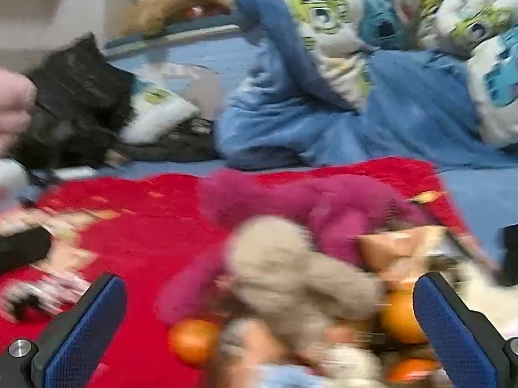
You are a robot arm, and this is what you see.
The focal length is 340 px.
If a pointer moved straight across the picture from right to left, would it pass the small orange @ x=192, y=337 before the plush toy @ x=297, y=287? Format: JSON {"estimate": "no"}
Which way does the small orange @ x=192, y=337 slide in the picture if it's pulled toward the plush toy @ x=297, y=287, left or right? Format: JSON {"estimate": "right"}
